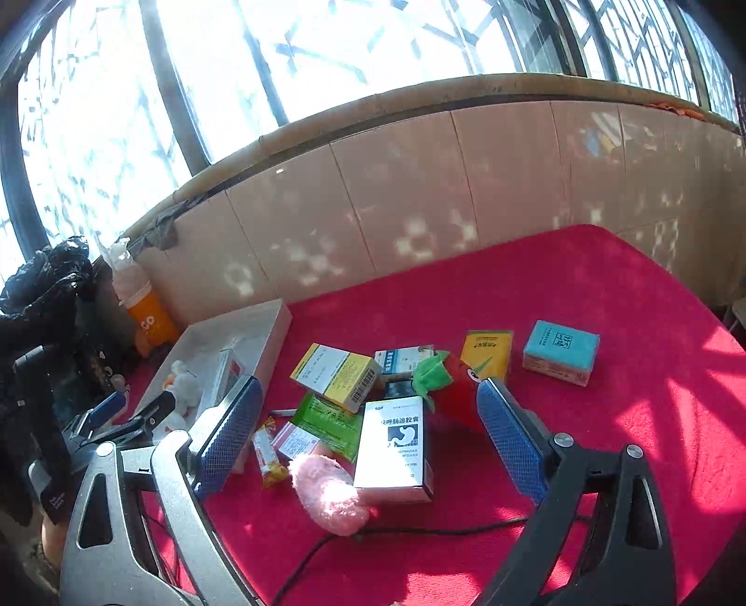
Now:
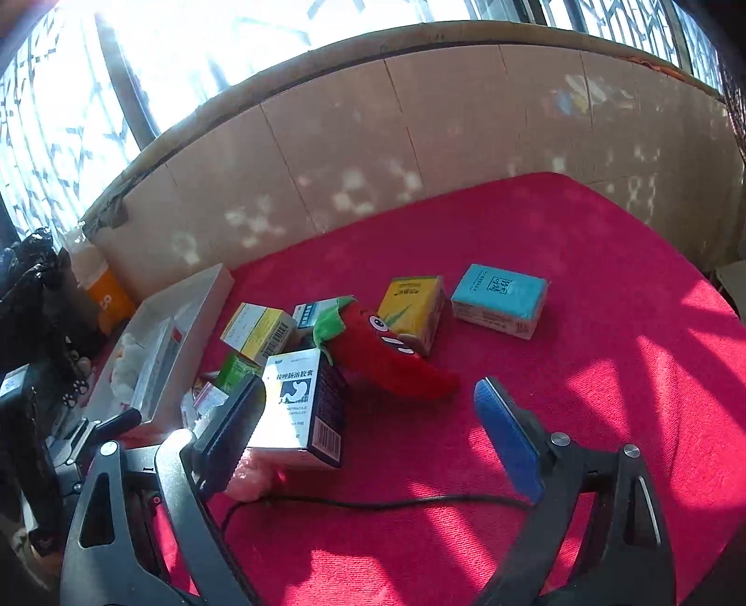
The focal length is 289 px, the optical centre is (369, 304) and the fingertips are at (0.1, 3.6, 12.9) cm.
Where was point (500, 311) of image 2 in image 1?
[564, 363]
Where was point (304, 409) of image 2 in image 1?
[415, 451]
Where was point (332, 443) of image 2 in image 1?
[430, 480]
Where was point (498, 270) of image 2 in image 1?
[559, 326]
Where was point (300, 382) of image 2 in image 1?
[406, 428]
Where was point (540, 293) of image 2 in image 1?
[595, 348]
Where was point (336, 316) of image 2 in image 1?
[443, 370]
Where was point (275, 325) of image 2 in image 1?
[364, 371]
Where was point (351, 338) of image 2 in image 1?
[454, 388]
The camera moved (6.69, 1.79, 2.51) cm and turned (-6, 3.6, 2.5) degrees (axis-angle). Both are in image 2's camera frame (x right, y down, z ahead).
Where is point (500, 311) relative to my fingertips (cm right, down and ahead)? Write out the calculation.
Same point in image 1: (564, 363)
Lens distortion: too large to triangulate
Depth by eye ≈ 20.9 cm
Right of the camera ≈ 10.2 cm
Down from the camera ≈ 0.6 cm
From the fingertips = (right, down, depth) − fingertips = (10.2, 0.6, 20.9) − (0.1, 3.6, 12.9) = (10.1, -3.0, 8.0) cm
Would closing now pinch that exact spot? no
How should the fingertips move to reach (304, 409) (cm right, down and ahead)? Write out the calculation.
Same point in image 1: (415, 451)
Lens distortion: too large to triangulate
Depth by eye ≈ 17.3 cm
Right of the camera ≈ -4.2 cm
Down from the camera ≈ 6.7 cm
From the fingertips = (right, down, depth) − fingertips = (-4.2, 6.7, 17.3) − (0.1, 3.6, 12.9) = (-4.3, 3.1, 4.4) cm
Would closing now pinch that exact spot? no
